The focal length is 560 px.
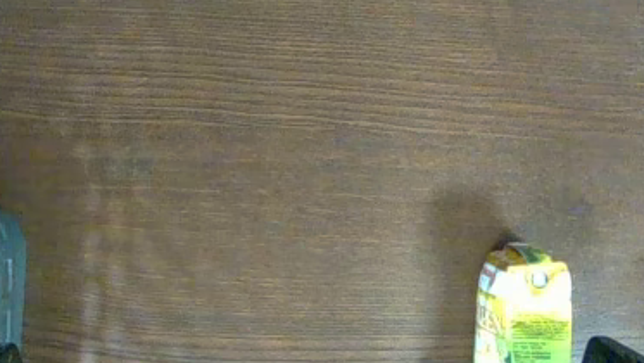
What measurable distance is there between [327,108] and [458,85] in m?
0.091

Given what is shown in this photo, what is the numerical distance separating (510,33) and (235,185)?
216 mm

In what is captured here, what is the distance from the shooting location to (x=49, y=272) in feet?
1.229

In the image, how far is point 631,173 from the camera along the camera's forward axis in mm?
390

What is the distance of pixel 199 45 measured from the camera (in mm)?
381

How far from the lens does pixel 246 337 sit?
379 mm

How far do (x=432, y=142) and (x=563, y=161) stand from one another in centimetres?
9.2

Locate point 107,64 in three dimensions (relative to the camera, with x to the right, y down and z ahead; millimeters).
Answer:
(-146, -80, 378)

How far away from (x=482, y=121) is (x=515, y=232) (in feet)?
0.258

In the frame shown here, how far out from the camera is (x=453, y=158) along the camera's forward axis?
0.386m

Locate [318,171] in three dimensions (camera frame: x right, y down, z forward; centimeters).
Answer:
(-0.3, -0.6, 38.2)

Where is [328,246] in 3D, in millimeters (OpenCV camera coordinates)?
(4, 44, 382)

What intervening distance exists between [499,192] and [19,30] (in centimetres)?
34.7

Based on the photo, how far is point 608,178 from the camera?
1.276 feet

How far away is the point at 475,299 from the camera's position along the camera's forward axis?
1.263ft

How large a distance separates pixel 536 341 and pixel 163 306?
0.237m

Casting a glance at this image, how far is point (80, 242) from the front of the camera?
0.376m

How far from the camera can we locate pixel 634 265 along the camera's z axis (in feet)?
1.275
